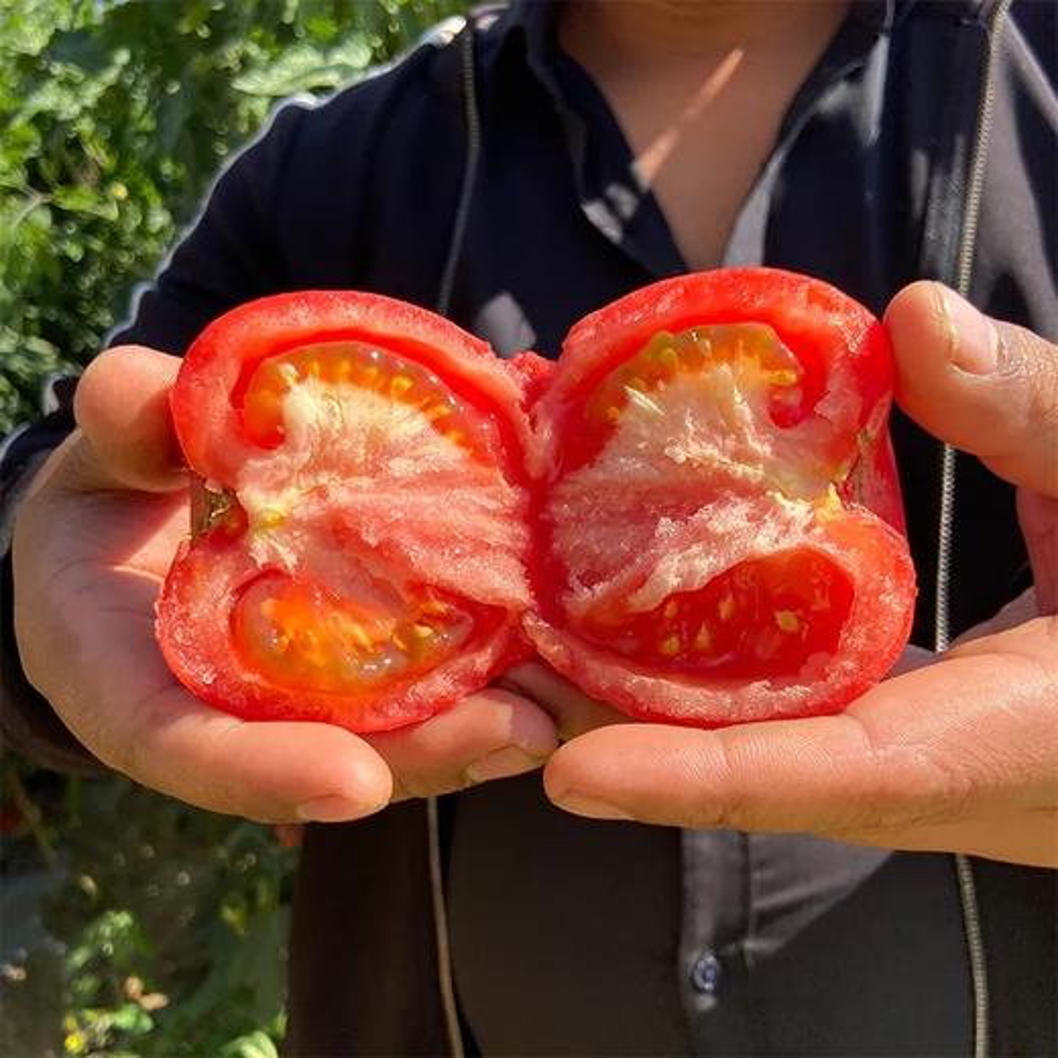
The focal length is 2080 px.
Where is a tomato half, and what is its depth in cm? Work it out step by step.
Position in the image: (721, 501)
Endpoints: (713, 721), (729, 273)
Size in the image = √((729 − 713)² + (721 − 273)²) = 448 px
True size ≈ 8.0 cm
Distance = focal length × true size / size in the image = 2080 × 8.0 / 448 = 37.1 cm
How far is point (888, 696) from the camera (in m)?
0.355
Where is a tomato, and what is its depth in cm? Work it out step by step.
Position in the image: (544, 507)
Endpoints: (196, 519), (898, 495)
Size in the image = √((898 − 196)² + (519 − 495)²) = 702 px
True size ≈ 12.6 cm
Distance = focal length × true size / size in the image = 2080 × 12.6 / 702 = 37.3 cm
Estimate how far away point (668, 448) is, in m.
0.374
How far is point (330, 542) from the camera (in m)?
0.381
